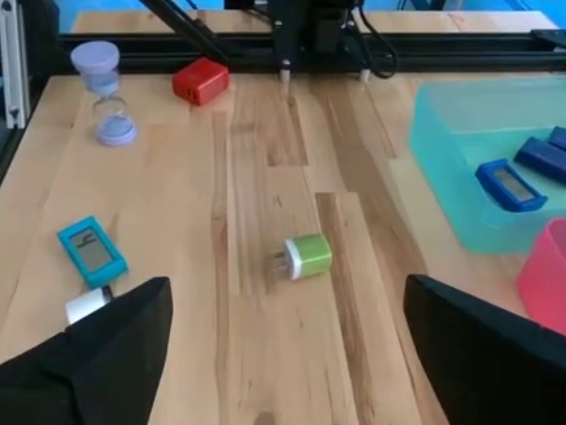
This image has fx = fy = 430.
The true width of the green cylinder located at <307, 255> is 38 mm.
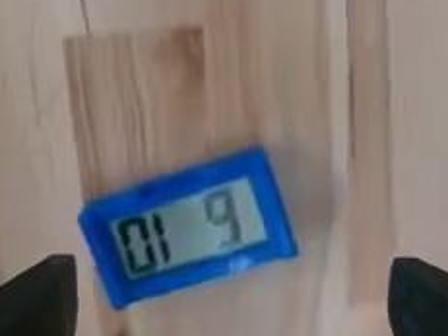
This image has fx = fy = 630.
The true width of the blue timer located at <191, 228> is 37 mm.
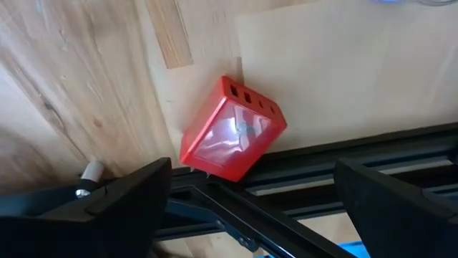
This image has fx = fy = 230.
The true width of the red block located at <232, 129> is 48 mm.
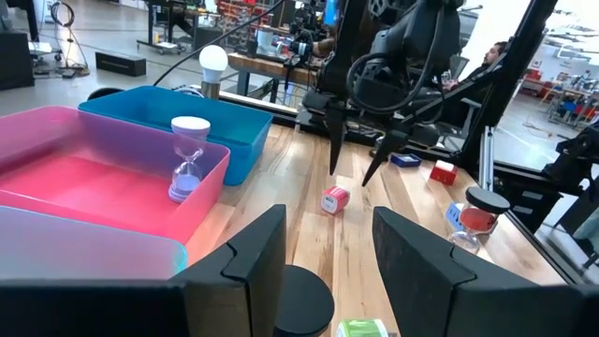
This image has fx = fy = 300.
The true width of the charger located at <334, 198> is 36 mm.
